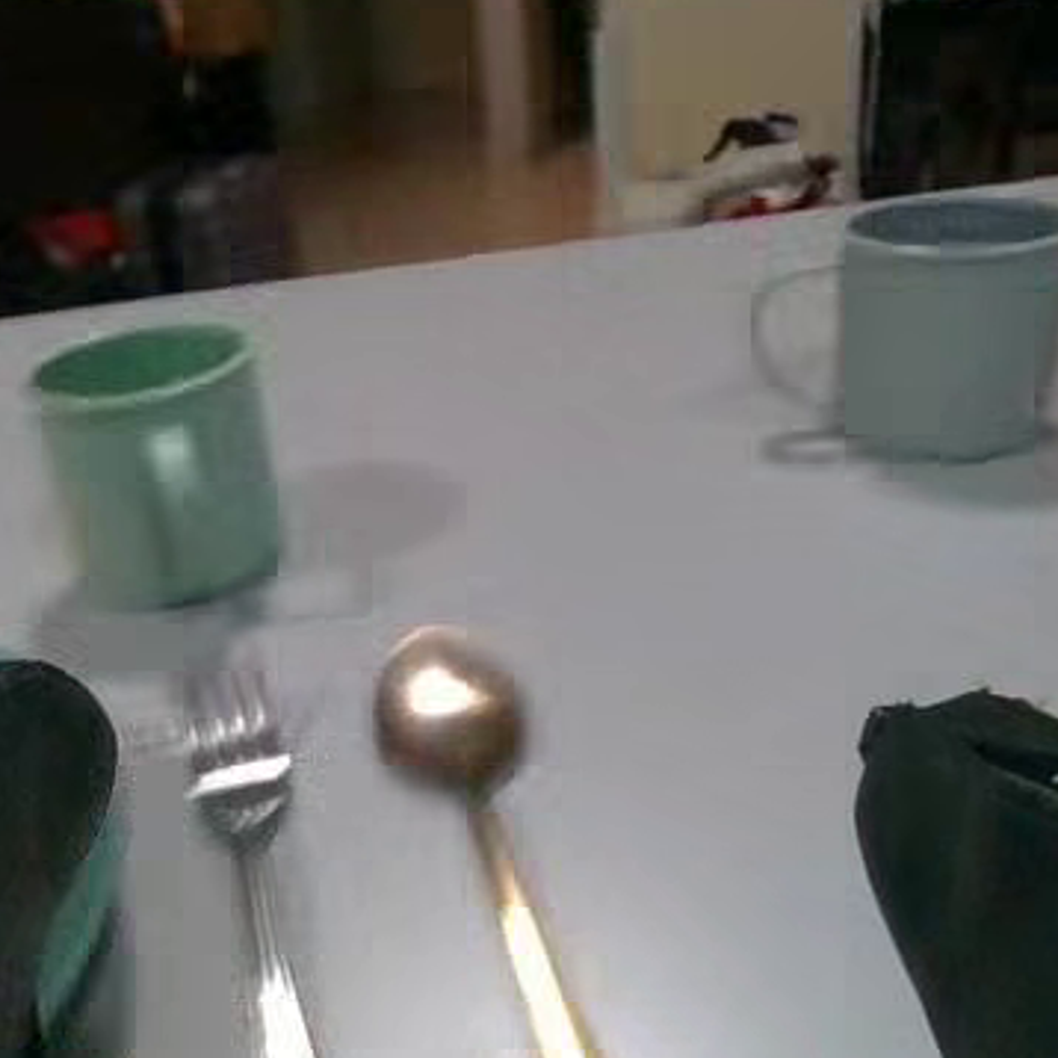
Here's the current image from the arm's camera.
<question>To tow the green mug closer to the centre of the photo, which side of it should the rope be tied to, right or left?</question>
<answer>Right</answer>
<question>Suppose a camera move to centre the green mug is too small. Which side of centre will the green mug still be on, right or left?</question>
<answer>Left</answer>
